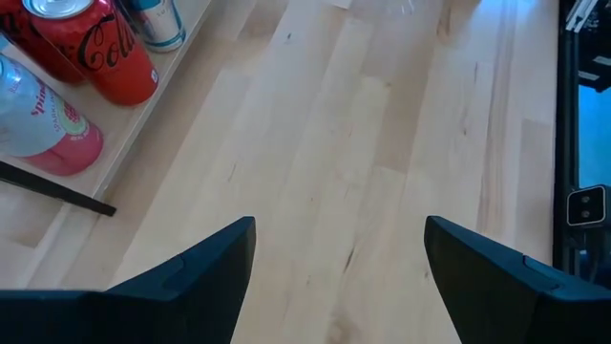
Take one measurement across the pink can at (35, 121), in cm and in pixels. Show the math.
Physical size: about 6.3 cm
Endpoints: (9, 155), (57, 95)
Size in the image = sqrt((57 - 9)^2 + (155 - 95)^2) = 77 px
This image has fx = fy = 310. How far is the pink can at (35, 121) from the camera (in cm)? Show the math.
Distance from the camera = focal length * physical size / size in the image = 310 * 6.3 / 77 = 25.4 cm
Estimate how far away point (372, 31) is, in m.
0.47
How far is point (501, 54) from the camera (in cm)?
46.7
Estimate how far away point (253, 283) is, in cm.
33.7
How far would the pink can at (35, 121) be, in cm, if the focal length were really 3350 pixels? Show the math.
Distance from the camera = focal length * physical size / size in the image = 3350 * 6.3 / 77 = 274.1 cm
